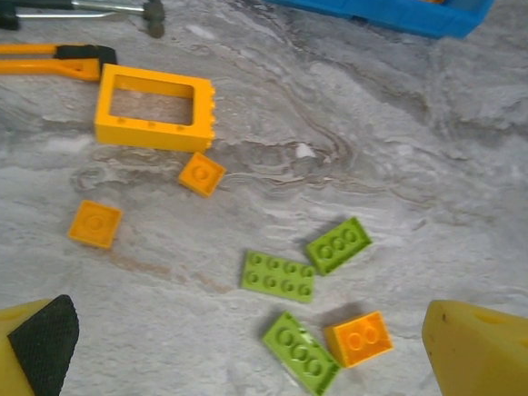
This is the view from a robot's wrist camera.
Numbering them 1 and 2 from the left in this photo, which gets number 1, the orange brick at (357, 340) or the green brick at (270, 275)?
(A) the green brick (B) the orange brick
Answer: (A)
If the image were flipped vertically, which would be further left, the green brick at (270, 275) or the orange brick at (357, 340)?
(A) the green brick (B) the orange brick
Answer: (A)
